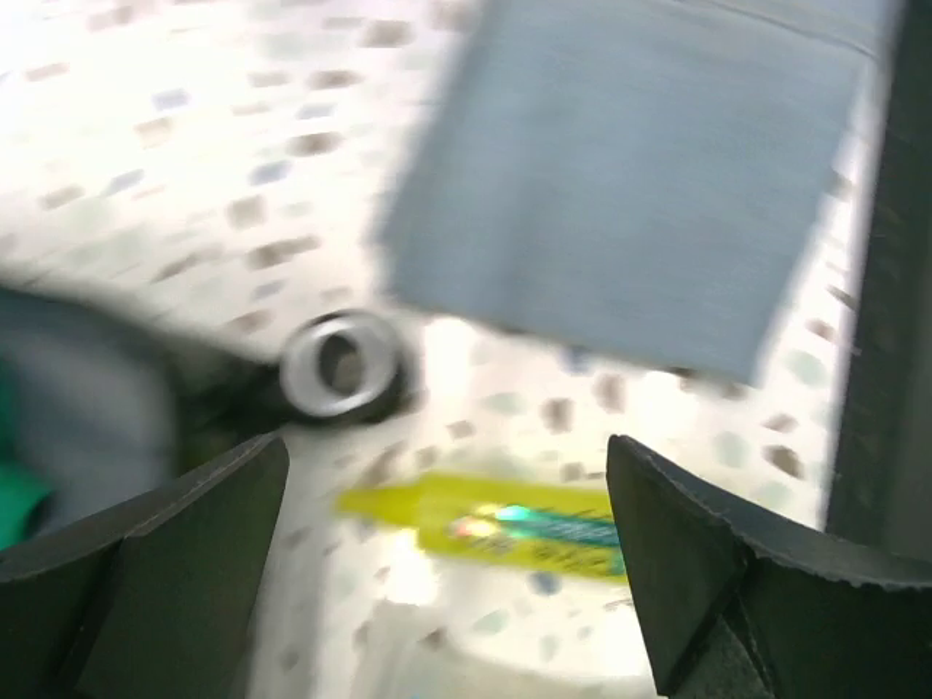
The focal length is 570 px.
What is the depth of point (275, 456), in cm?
13.9
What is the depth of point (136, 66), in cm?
35.0
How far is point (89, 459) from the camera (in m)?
0.313
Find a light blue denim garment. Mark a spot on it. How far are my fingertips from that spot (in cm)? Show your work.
Where the fingertips would meet: pixel (443, 448), depth ~ 14.8 cm
Light blue denim garment: pixel (616, 182), depth ~ 29.6 cm
Forward = object depth - fingertip depth = 29.6 - 14.8 = 14.8 cm
Right of the fingertips ~ 8.2 cm
Down from the fingertips ~ -11.4 cm
Total distance = sqrt(forward**2 + right**2 + down**2) = sqrt(14.8**2 + 8.2**2 + (-11.4)**2) = 20.4 cm
